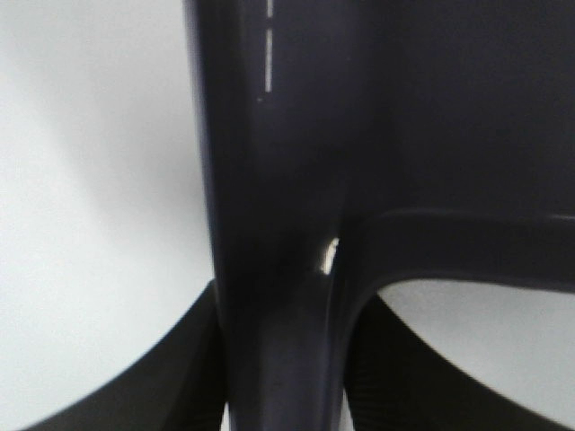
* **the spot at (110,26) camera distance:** 4.2 in
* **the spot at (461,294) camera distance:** 4.9 in
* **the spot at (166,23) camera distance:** 4.1 in
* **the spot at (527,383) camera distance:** 5.4 in
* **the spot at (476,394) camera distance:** 2.7 in
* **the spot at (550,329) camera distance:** 4.9 in
